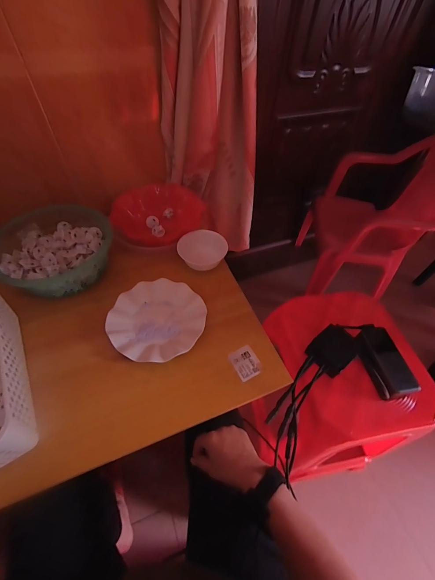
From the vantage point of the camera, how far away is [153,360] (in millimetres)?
470

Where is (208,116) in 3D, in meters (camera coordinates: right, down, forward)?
(-0.020, -0.374, 0.570)

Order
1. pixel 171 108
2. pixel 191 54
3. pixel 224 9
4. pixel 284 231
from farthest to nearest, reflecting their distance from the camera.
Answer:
pixel 284 231
pixel 171 108
pixel 191 54
pixel 224 9

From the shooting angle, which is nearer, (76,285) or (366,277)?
(76,285)

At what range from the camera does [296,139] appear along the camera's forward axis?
1016 millimetres

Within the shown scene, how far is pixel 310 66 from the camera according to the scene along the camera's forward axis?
2.689ft

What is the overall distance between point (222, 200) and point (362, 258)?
0.652 metres

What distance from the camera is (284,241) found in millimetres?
1418

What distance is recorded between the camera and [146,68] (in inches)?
23.15

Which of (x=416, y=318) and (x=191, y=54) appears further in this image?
(x=416, y=318)

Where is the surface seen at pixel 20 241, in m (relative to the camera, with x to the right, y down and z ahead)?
(-0.441, -0.109, 0.590)

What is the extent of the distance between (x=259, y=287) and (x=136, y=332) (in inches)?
32.20

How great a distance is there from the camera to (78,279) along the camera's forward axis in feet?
1.775

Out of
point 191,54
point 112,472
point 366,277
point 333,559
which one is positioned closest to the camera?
point 333,559

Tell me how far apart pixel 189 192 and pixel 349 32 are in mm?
692

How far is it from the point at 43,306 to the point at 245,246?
58.4 cm

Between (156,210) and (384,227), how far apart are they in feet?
2.756

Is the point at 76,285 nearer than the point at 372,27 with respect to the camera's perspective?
Yes

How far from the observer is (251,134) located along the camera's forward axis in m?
0.614

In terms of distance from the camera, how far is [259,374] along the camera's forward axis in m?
0.481

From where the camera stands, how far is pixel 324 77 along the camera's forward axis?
0.866m

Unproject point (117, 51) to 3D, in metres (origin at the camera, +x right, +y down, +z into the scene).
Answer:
(-0.209, -0.500, 0.553)

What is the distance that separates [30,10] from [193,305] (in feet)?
1.897
